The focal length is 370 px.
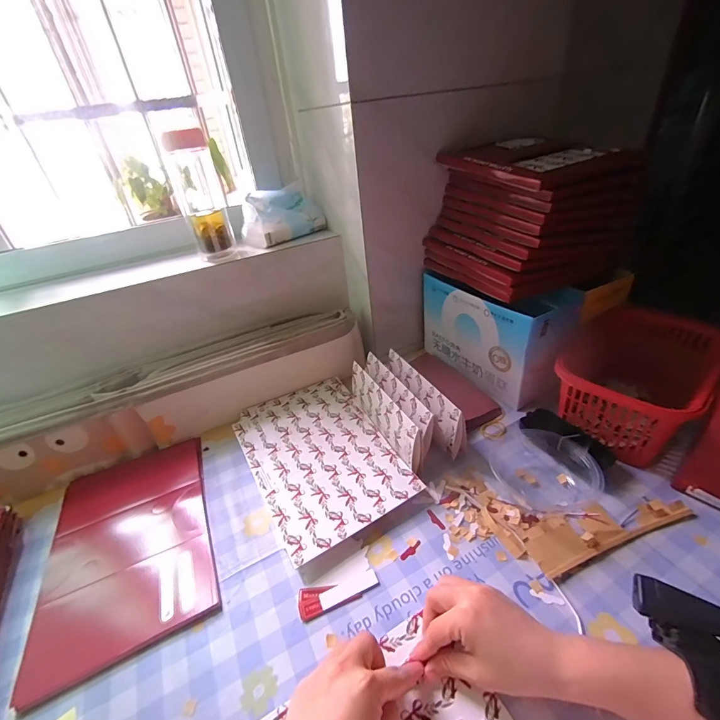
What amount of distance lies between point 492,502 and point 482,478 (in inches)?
1.52

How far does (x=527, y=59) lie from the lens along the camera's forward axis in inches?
26.00

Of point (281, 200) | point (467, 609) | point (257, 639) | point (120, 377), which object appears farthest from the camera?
point (281, 200)

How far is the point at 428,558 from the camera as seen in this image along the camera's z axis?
0.394m

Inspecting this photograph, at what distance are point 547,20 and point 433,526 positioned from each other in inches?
31.90

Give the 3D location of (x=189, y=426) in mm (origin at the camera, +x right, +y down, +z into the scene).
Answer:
(-268, 104, 575)

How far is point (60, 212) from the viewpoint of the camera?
787mm

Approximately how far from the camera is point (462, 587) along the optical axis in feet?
1.054

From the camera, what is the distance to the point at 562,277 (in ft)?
1.720

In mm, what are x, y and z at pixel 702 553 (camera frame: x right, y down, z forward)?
(345, 195, 369)

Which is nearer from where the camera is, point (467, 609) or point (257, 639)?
point (467, 609)

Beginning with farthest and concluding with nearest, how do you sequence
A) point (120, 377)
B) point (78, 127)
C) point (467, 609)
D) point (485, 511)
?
point (78, 127)
point (120, 377)
point (485, 511)
point (467, 609)

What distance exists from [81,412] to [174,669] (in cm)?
34.1

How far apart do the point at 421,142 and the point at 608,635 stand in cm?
60.9

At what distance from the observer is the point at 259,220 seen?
1.964 ft

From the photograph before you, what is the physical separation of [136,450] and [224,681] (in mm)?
354

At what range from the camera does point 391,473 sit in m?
0.468

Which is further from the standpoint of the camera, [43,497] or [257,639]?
[43,497]

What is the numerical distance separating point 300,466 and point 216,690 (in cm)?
23.0

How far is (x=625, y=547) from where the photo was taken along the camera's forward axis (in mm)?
383

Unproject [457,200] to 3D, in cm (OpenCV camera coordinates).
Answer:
(15.3, -25.0, 57.4)

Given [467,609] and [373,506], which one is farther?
[373,506]

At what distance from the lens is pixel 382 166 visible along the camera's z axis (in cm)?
52.7
